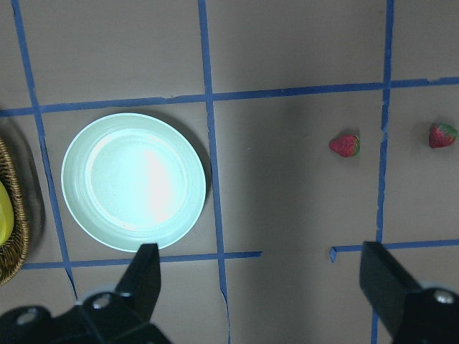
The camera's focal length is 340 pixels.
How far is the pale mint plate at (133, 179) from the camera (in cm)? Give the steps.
True size ≈ 19.5 cm
Edges: (63, 190), (203, 172)
Size in pixels = √((203 - 63)² + (190 - 172)²) = 141 px
Distance = focal length · true size / size in pixels = 340 · 19.5 / 141 = 47.0 cm
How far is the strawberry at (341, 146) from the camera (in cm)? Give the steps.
True size ≈ 3.9 cm
Edges: (329, 146), (359, 146)
Size in pixels = 359 - 329 = 30 px
Distance = focal length · true size / size in pixels = 340 · 3.9 / 30 = 44.2 cm
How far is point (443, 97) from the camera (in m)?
0.45
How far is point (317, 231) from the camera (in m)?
0.50
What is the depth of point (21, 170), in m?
0.47
